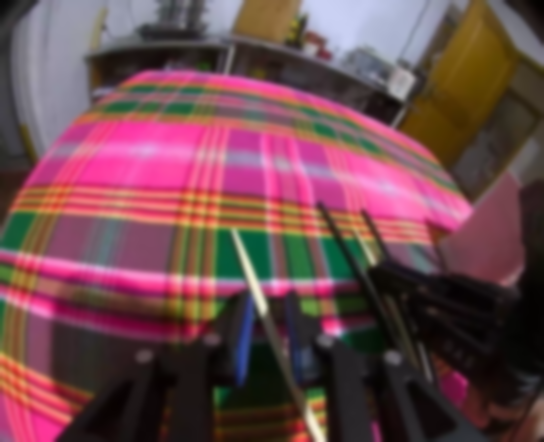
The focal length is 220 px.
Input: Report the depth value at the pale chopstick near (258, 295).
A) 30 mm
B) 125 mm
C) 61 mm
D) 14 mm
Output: B
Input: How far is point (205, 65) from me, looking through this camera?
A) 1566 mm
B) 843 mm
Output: B
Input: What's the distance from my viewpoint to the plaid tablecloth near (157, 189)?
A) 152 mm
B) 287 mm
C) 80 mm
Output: A
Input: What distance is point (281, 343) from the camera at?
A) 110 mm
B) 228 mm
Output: A
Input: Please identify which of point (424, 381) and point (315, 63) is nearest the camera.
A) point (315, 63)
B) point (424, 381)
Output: B
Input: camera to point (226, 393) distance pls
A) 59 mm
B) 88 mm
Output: B
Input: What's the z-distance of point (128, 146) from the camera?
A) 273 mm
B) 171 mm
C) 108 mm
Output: B
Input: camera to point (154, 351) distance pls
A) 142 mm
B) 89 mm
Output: B
